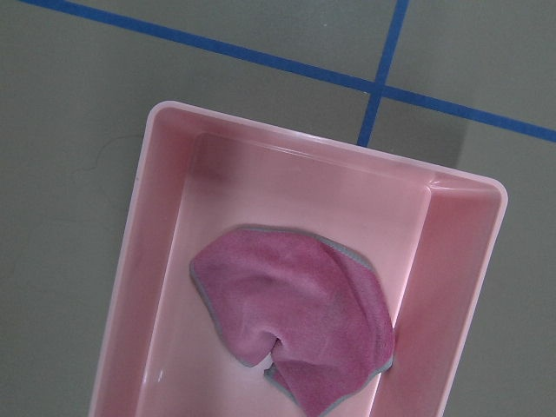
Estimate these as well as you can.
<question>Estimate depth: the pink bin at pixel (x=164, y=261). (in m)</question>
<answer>About 0.368 m.</answer>
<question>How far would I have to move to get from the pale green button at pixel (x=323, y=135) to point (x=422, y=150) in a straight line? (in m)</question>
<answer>There isn't a pale green button in this view.</answer>
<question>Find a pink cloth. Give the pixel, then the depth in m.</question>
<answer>(x=294, y=321), 0.310 m</answer>
